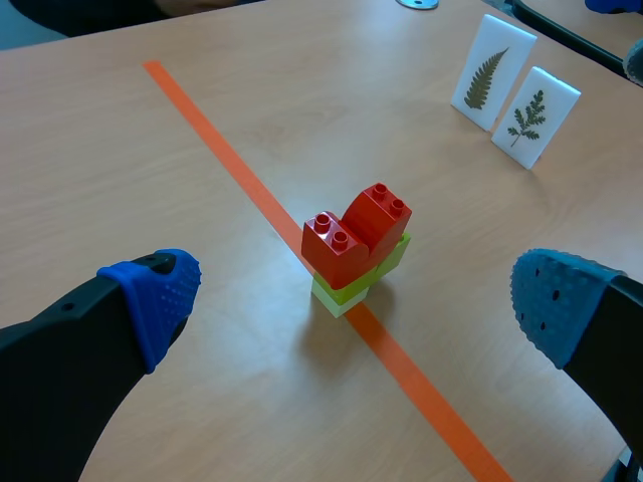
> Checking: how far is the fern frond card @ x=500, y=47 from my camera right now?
around 406 mm
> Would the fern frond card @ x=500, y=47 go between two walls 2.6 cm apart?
no
